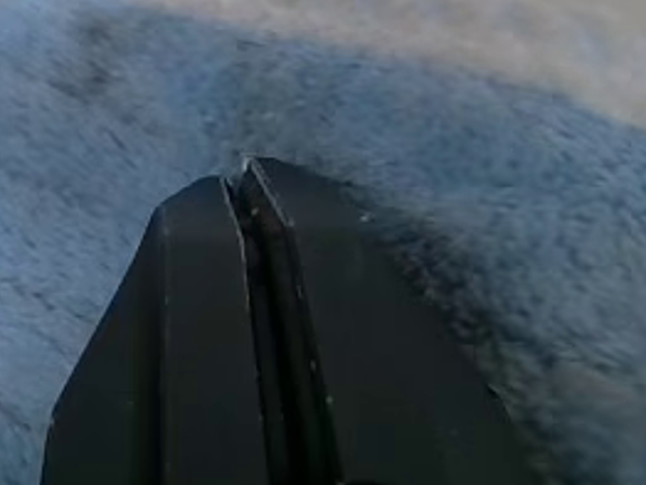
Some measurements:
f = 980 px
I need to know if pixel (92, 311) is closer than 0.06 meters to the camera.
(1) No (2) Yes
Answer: 1
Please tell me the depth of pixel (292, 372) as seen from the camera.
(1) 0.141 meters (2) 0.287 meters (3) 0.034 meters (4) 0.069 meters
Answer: 4
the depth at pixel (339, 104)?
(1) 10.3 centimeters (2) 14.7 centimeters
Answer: 1
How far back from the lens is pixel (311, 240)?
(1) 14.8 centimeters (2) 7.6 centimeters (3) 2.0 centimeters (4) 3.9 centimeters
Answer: 2
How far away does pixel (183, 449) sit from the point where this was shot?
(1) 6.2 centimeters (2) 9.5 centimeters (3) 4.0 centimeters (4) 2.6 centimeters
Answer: 1
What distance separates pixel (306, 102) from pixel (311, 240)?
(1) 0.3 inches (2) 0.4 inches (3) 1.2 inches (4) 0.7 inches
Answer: 3
